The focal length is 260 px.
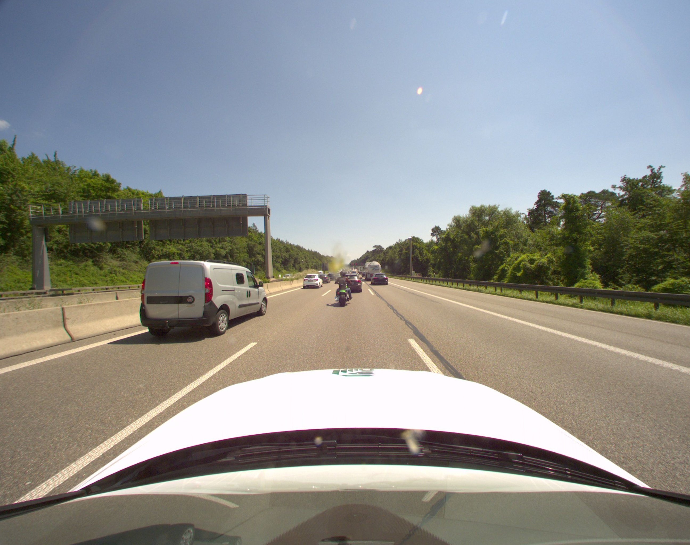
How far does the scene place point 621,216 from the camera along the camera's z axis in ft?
87.4

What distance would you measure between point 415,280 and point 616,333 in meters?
35.1

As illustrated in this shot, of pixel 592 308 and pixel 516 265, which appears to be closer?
pixel 592 308

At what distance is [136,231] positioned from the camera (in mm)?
24587

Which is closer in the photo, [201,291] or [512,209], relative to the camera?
[201,291]

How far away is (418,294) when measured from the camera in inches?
687

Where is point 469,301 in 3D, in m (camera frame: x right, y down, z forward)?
(5.94, 1.50, 12.84)

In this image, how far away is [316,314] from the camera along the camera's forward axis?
972 cm

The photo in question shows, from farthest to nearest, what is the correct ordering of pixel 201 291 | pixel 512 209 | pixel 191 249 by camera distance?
pixel 191 249, pixel 512 209, pixel 201 291

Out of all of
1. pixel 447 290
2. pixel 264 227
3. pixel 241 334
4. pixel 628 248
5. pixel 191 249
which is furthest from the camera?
pixel 191 249

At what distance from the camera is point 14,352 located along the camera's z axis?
16.5 feet

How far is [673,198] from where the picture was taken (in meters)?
23.6

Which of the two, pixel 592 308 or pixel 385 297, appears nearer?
pixel 592 308

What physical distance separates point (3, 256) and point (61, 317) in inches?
1404

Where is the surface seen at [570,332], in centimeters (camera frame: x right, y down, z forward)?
(531, 145, 621)

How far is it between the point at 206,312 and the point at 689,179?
4023cm

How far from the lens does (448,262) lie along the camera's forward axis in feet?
172

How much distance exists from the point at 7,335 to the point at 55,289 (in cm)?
2913

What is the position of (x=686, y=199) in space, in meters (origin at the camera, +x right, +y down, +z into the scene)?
(30.68, -6.40, 23.54)

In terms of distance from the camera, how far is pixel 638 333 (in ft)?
19.6

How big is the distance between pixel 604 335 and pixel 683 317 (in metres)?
3.88

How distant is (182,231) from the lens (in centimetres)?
2448

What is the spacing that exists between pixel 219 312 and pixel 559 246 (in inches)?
1104
